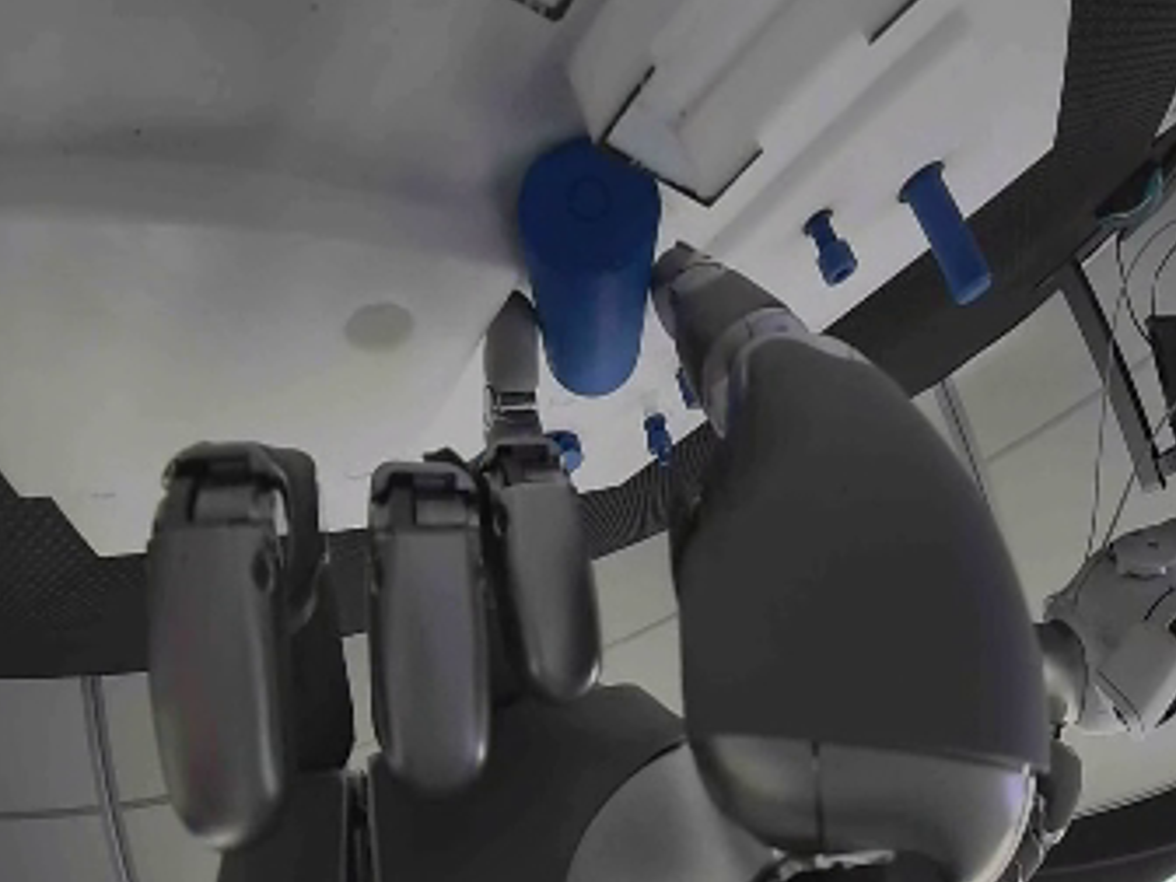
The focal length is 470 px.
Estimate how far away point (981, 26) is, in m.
0.101
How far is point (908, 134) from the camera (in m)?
0.134
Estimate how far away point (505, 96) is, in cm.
8.8
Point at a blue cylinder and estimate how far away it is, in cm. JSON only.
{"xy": [946, 229], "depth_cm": 14.3}
